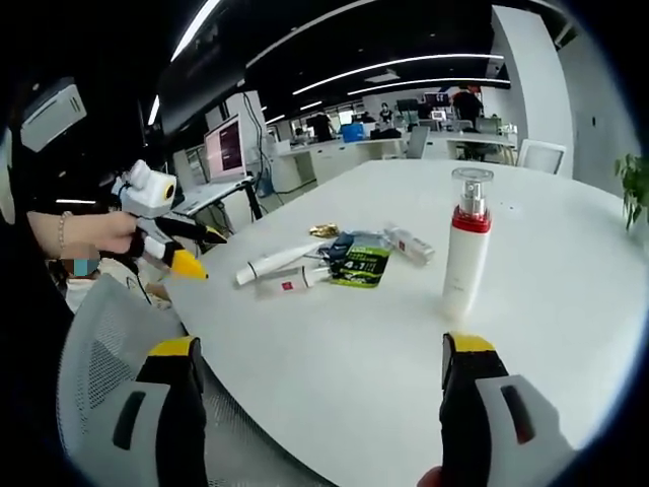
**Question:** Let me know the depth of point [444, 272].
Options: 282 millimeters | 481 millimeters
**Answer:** 282 millimeters

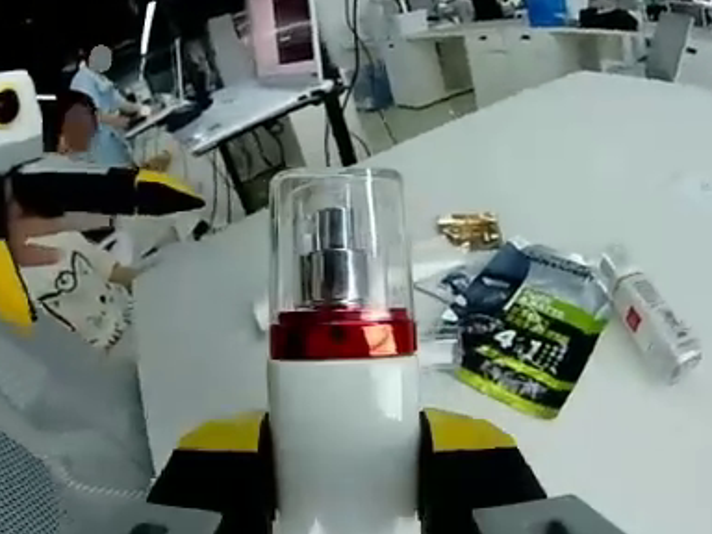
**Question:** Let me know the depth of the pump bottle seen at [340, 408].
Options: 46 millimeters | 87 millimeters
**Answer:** 87 millimeters

